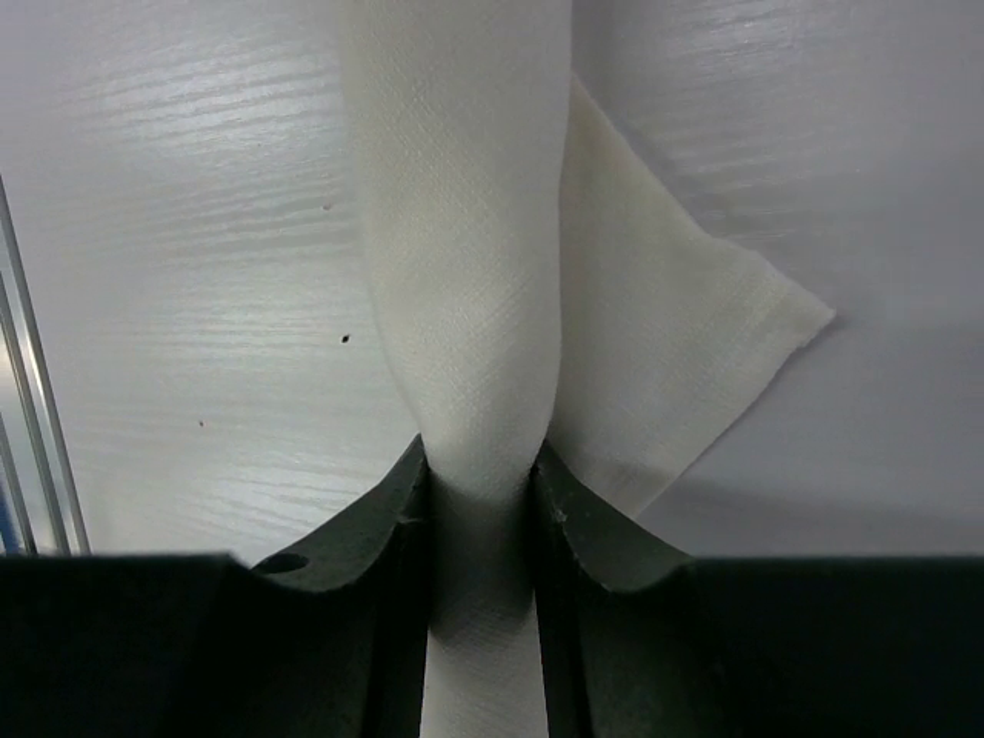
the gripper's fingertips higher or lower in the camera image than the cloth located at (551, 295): Lower.
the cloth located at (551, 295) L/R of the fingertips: Right.
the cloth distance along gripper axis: 1.0 centimeters.
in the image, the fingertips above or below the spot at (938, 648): Above.
